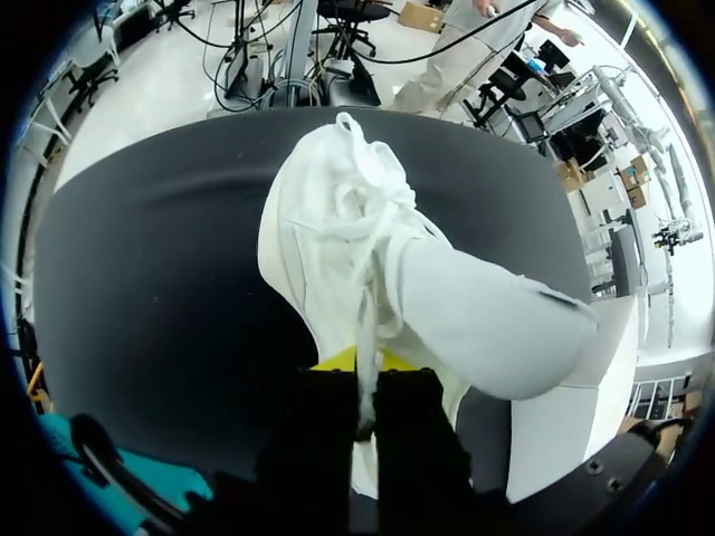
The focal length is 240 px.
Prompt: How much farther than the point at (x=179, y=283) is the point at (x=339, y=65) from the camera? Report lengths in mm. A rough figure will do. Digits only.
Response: 658

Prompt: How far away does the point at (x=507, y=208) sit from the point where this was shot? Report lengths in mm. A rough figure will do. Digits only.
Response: 314

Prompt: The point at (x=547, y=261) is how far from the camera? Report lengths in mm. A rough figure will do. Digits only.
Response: 324

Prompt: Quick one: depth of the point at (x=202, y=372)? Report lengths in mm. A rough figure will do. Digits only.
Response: 158

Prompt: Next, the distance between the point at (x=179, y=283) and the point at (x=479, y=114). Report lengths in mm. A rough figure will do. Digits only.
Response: 2185

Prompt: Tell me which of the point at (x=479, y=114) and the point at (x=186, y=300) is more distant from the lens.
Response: point at (x=479, y=114)

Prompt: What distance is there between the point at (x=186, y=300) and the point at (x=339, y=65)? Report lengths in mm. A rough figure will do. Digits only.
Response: 1170

